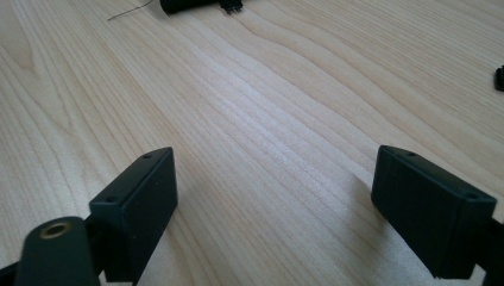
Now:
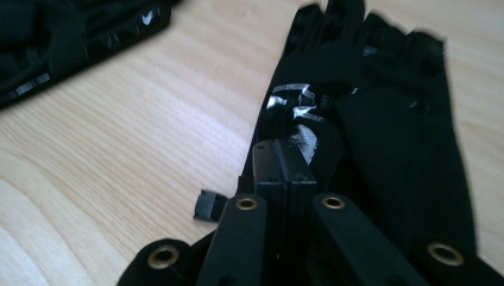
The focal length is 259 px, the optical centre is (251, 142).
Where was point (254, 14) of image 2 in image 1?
out of view
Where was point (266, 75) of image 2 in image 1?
out of view
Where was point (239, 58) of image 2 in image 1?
out of view
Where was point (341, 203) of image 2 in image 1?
on the gripper
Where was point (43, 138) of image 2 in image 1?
[325, 15]
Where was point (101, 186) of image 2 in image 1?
[393, 56]
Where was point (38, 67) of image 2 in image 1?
out of view
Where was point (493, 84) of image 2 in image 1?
out of view
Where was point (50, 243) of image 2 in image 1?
[364, 87]
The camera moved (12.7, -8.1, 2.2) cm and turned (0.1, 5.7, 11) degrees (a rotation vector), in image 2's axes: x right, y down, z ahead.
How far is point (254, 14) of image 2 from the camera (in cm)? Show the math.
Same point in image 1: out of view, so can't triangulate
Depth by eye ≈ 18.8 cm
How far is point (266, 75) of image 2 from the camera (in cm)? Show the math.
Same point in image 1: out of view, so can't triangulate
Depth by eye ≈ 15.9 cm
